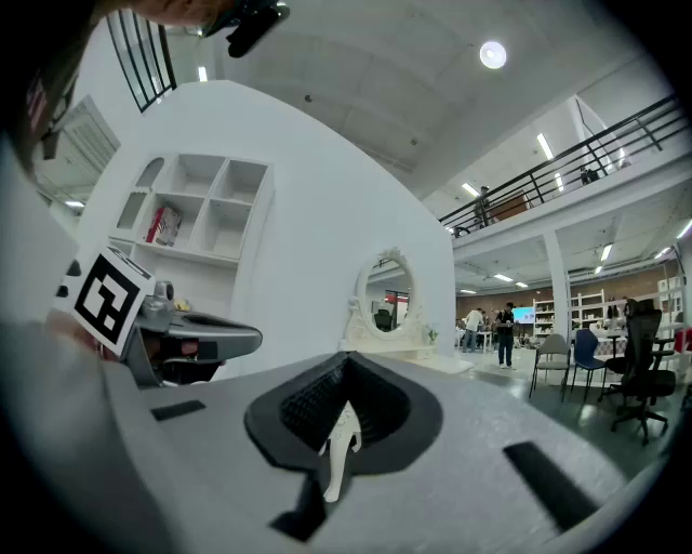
**Question:** Range to pixel [413, 287] in metres? Number only.
**Answer:** 1.31

**Question:** Depth to pixel [203, 291], please. Measure in metres. Number only.
**Answer:** 0.77

**Question:** Out of pixel [450, 133] and pixel [322, 187], which is closer in?
**Answer:** pixel [322, 187]

**Question:** Estimate the distance between the camera and pixel [307, 308]. Measure in metres. Number only.
**Answer:** 1.03

**Question:** i need the depth for pixel [413, 242]
Measure in metres. Number only.
**Answer:** 1.48

